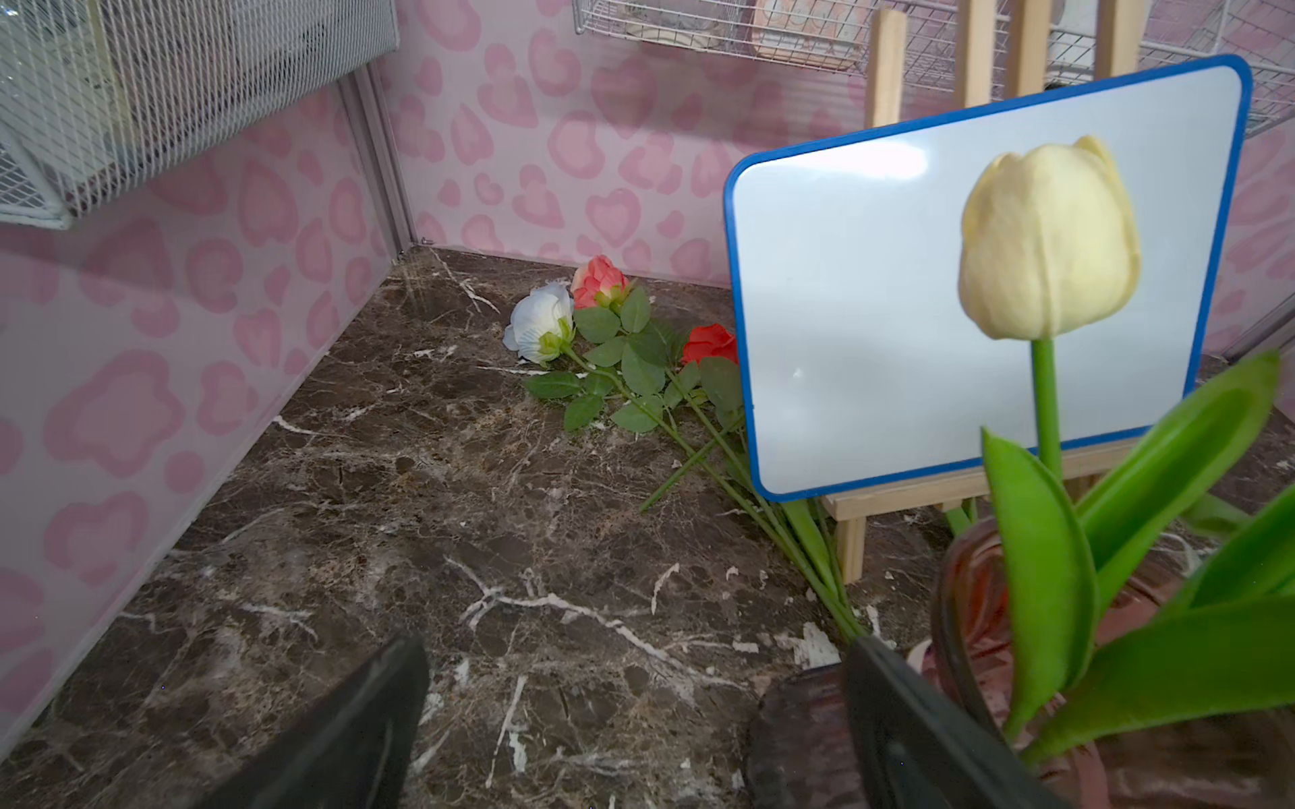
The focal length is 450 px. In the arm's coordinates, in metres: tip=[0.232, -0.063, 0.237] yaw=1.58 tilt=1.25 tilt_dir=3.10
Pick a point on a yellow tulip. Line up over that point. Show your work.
Yellow tulip: pixel (1049, 271)
Going straight down, the gripper lands at: (576, 799)
Gap right in the image ≈ 0.091 m
Gap up in the image ≈ 0.063 m
Image right, in the arm's axes = (cos(yaw), sin(yaw)) = (cos(1.58), sin(1.58)) = (-0.009, 1.000)
Image up, in the arm's axes = (-sin(yaw), cos(yaw)) = (-1.000, -0.009)
Move = gap right · image right + gap up · image up = 0.091 · (-0.009, 1.000) + 0.063 · (-1.000, -0.009) = (-0.064, 0.090) m
New position = tip + move = (0.232, -0.063) + (-0.064, 0.090) = (0.168, 0.027) m
Length of the move = √((-0.064)² + 0.090²) = 0.110 m
Lined up before moving (within 0.02 m)? 0.110 ≥ 0.02, so no
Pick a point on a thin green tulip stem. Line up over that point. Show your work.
Thin green tulip stem: pixel (1041, 346)
Going straight down, the gripper lands at: (576, 799)
Gap right in the image ≈ 0.106 m
Gap up in the image ≈ 0.064 m
Image right, in the arm's axes = (cos(yaw), sin(yaw)) = (cos(1.58), sin(1.58)) = (-0.009, 1.000)
Image up, in the arm's axes = (-sin(yaw), cos(yaw)) = (-1.000, -0.009)
Move = gap right · image right + gap up · image up = 0.106 · (-0.009, 1.000) + 0.064 · (-1.000, -0.009) = (-0.065, 0.105) m
New position = tip + move = (0.232, -0.063) + (-0.065, 0.105) = (0.167, 0.042) m
Length of the move = √((-0.065)² + 0.105²) = 0.123 m
Lined up before moving (within 0.02 m)? 0.123 ≥ 0.02, so no
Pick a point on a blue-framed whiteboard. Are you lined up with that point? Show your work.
Blue-framed whiteboard: pixel (874, 377)
Going straight down, the gripper lands at: (576, 799)
Gap right in the image ≈ 0.158 m
Gap up in the image ≈ 0.172 m
Image right, in the arm's axes = (cos(yaw), sin(yaw)) = (cos(1.58), sin(1.58)) = (-0.009, 1.000)
Image up, in the arm's axes = (-sin(yaw), cos(yaw)) = (-1.000, -0.009)
Move = gap right · image right + gap up · image up = 0.158 · (-0.009, 1.000) + 0.172 · (-1.000, -0.009) = (-0.173, 0.156) m
New position = tip + move = (0.232, -0.063) + (-0.173, 0.156) = (0.059, 0.093) m
Length of the move = √((-0.173)² + 0.156²) = 0.233 m
Lined up (within 0.02 m)? 0.233 ≥ 0.02, so no
